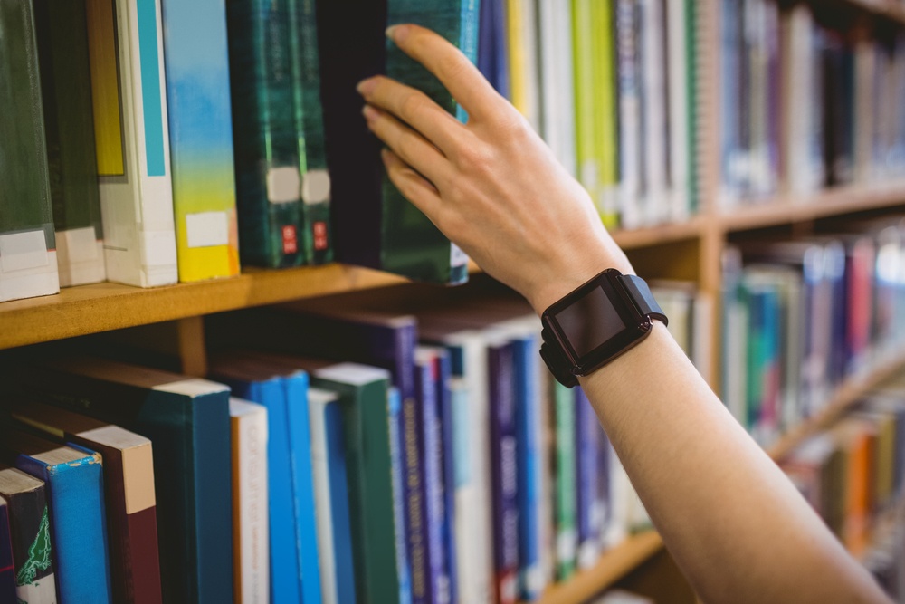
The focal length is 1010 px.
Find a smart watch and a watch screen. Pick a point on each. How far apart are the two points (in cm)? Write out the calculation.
Smart watch: pixel (596, 324), depth ~ 48.8 cm
Watch screen: pixel (590, 321), depth ~ 49.0 cm
Gap in the image plane ~ 0.3 cm
Depth gap = 49.0 - 48.8 = 0.2 cm
Total distance = sqrt(gap in the image plane**2 + depth gap**2) = sqrt(0.3**2 + 0.2**2) = 0.4 cm
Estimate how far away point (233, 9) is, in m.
0.481
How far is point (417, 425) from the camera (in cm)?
57.3
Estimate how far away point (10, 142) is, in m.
0.415
